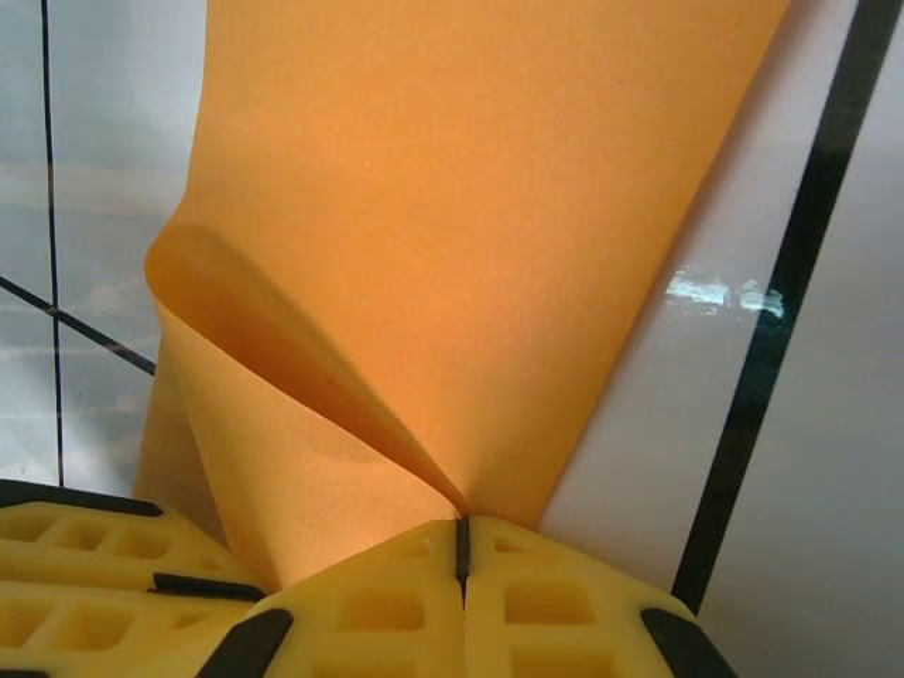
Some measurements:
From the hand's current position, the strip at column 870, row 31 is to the right.
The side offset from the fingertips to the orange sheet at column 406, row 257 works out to 0.010 m to the left.
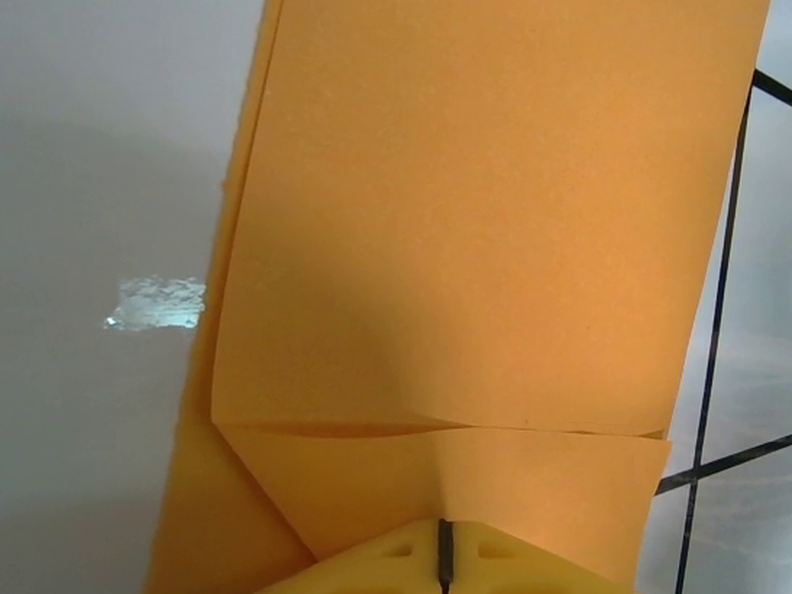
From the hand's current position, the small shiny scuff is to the left.
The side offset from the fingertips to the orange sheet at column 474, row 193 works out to 0.004 m to the right.
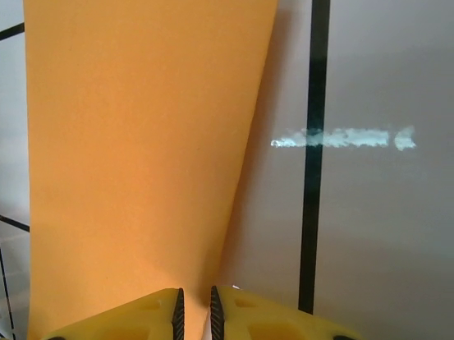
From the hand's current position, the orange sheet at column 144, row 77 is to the left.
